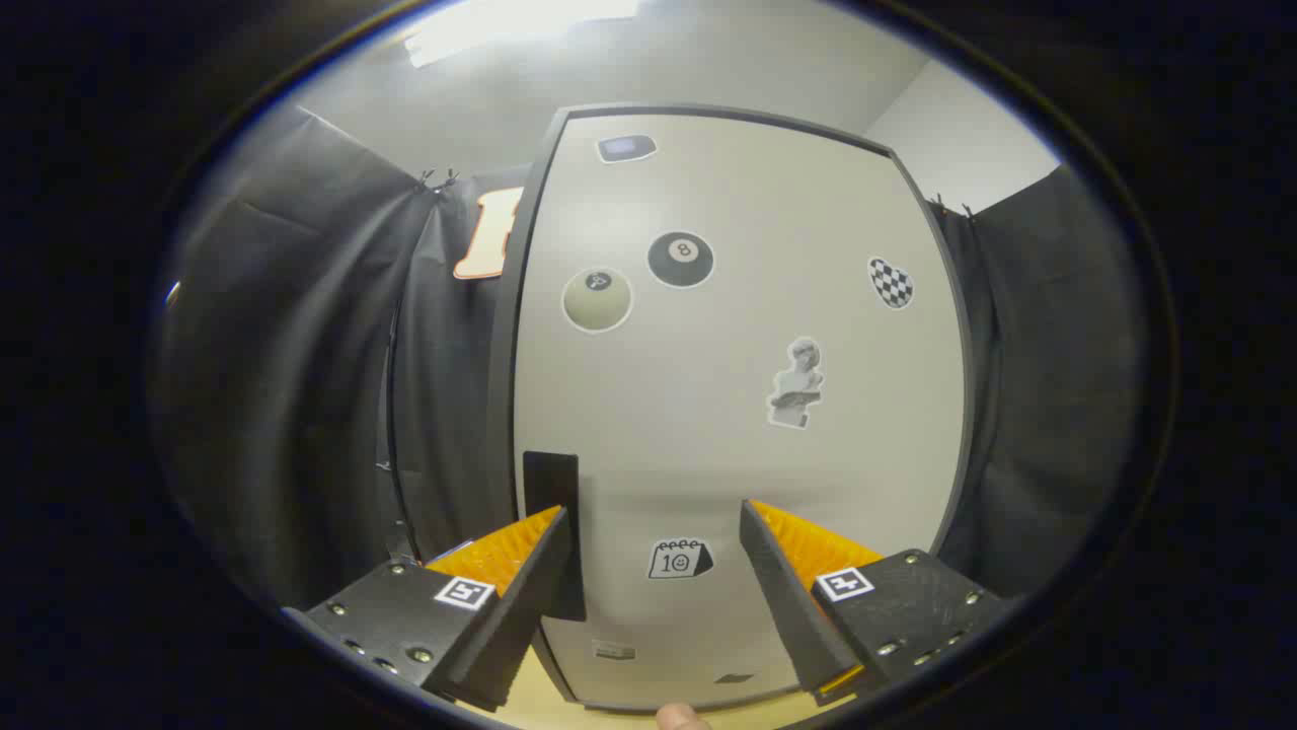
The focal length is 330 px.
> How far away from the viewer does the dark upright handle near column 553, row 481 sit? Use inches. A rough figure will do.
6 inches
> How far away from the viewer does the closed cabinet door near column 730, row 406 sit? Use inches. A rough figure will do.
7 inches
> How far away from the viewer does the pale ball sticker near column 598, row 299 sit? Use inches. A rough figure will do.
7 inches
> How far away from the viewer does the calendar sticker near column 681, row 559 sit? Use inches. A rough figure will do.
6 inches
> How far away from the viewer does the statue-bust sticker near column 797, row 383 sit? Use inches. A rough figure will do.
7 inches
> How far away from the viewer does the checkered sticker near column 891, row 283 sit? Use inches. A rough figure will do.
7 inches
